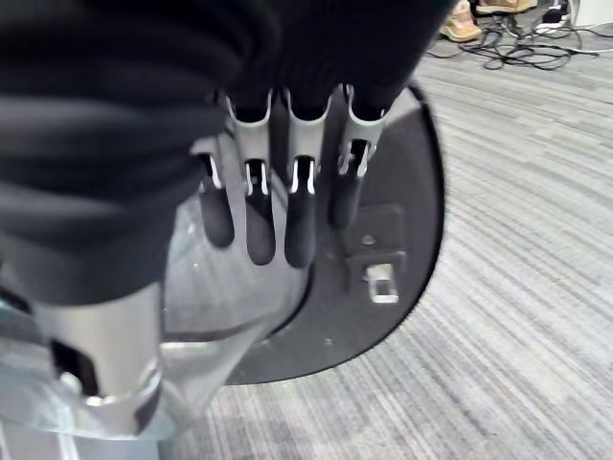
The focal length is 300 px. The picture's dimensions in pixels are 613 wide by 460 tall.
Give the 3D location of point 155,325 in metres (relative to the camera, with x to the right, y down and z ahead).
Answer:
(-0.042, 0.023, 0.088)

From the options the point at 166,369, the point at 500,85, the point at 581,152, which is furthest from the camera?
the point at 500,85

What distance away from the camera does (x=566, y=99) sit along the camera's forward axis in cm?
94.5

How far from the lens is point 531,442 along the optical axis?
0.387 metres

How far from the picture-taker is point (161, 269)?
8.0 cm

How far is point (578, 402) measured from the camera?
40.3cm

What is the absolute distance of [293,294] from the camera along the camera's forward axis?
24.4cm

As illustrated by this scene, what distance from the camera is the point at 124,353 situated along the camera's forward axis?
0.270 feet

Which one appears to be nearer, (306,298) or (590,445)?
(306,298)

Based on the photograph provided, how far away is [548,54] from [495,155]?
121.9 cm

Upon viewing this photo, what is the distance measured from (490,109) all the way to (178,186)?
1210 millimetres

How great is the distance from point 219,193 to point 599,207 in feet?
2.663

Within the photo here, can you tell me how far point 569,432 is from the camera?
1.258 feet

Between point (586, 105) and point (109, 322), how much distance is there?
4.342ft

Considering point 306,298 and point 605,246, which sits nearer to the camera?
point 306,298

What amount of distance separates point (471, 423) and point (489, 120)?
916 mm

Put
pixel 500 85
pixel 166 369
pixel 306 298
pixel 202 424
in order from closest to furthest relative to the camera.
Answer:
pixel 166 369
pixel 306 298
pixel 202 424
pixel 500 85

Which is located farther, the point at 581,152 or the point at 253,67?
the point at 581,152

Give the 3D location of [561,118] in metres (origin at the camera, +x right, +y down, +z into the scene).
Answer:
(0.778, -0.383, 0.889)

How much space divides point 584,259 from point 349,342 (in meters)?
0.537

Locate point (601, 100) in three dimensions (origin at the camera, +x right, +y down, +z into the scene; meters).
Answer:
(0.944, -0.460, 0.923)

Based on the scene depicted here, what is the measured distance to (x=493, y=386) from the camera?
441 millimetres

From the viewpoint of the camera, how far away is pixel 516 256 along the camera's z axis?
1.911 feet
